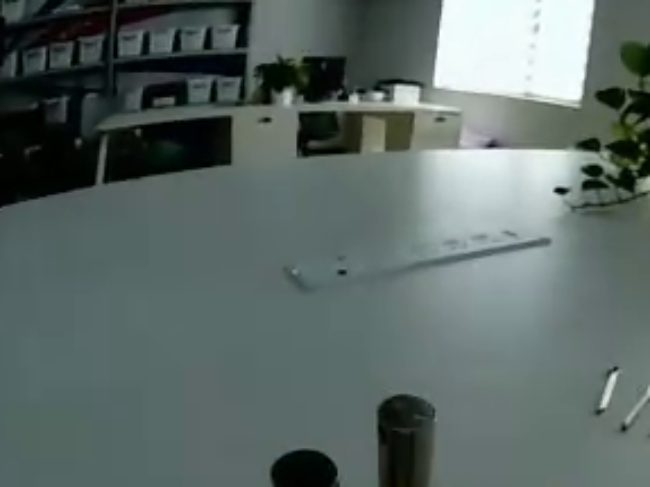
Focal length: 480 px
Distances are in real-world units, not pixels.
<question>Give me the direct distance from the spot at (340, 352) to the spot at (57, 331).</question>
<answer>0.23 m</answer>
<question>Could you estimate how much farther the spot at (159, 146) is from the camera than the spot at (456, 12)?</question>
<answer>0.81 m</answer>
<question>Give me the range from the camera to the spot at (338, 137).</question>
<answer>4.30 m</answer>
